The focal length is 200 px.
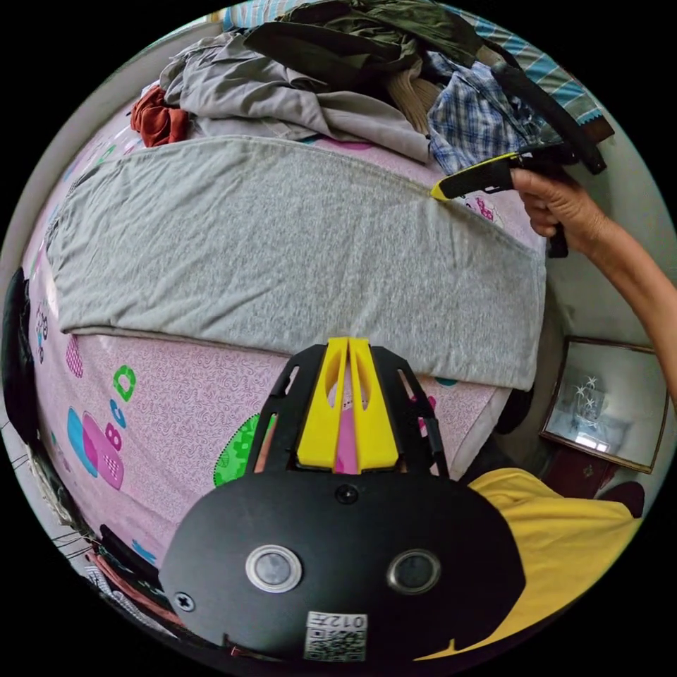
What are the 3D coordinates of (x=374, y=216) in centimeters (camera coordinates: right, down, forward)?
(4.9, -18.9, 25.4)

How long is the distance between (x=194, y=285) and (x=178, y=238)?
3.30 inches

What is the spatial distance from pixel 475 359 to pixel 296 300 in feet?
0.897

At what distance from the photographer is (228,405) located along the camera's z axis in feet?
0.726

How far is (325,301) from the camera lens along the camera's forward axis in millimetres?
237

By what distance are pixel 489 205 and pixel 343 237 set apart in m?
0.377

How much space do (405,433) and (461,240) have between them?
35.4 centimetres

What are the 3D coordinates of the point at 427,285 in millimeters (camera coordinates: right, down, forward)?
(123, -85, 261)

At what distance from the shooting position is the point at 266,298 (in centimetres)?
22.0

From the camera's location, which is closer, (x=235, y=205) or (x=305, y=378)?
(x=305, y=378)

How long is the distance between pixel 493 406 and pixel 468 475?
0.477 ft

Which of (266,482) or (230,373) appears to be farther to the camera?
(230,373)

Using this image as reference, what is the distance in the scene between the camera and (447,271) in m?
0.269

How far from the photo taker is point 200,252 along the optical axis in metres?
0.205

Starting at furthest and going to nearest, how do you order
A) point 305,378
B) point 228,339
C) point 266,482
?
point 228,339 → point 305,378 → point 266,482

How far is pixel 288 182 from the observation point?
232 mm

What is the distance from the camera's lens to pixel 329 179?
244 millimetres

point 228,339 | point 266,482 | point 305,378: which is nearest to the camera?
point 266,482

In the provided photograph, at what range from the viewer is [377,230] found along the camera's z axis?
0.833ft

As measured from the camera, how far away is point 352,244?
0.247 metres

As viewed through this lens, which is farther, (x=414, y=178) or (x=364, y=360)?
(x=414, y=178)

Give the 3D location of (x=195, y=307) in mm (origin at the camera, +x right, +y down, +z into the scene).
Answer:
(-176, -47, 202)

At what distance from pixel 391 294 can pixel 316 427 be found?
220 millimetres
